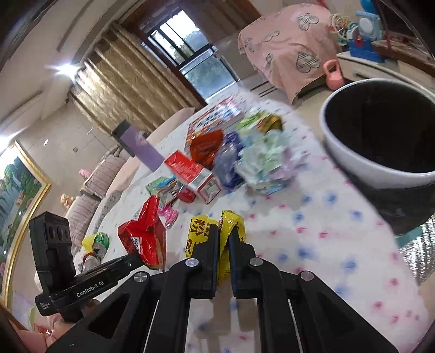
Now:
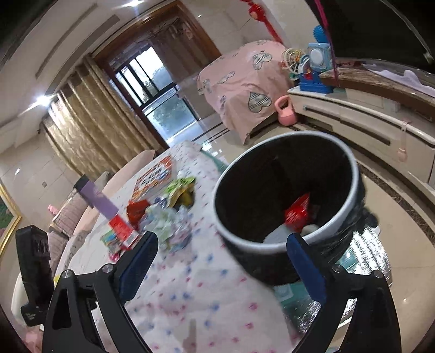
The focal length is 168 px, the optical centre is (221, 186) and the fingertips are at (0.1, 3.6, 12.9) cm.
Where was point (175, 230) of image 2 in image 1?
[288, 159]
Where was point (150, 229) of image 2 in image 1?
[250, 156]
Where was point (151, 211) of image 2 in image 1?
[247, 132]
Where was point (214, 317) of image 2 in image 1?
[354, 278]
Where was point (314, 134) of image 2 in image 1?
[404, 84]
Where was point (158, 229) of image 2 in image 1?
[261, 156]
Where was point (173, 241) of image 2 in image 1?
[276, 176]
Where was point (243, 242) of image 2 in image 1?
[386, 169]
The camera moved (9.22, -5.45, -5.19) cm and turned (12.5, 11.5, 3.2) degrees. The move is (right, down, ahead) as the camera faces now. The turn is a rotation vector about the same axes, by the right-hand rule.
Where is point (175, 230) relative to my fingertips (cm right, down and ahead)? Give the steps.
Same point in image 1: (288, 159)
Lens distortion: too large to triangulate
Estimated depth ≈ 21.2 cm
Right of the camera ≈ -6.1 cm
Down from the camera ≈ 5.9 cm
From the fingertips = (right, down, depth) − fingertips = (-6.1, 5.9, 21.2) − (0.1, 3.6, 12.9) = (-6.2, 2.3, 8.3) cm
Would the fingertips close on that exact spot? no
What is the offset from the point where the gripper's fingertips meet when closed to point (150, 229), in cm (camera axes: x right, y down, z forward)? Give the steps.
Same point in image 1: (250, 156)
Lens distortion: too large to triangulate
Estimated depth ≈ 21.5 cm
Right of the camera ≈ -9.9 cm
Down from the camera ≈ 6.1 cm
From the fingertips = (right, down, depth) − fingertips = (-9.9, 6.1, 21.5) − (0.1, 3.6, 12.9) = (-10.0, 2.5, 8.6) cm
Would the fingertips close on that exact spot? no
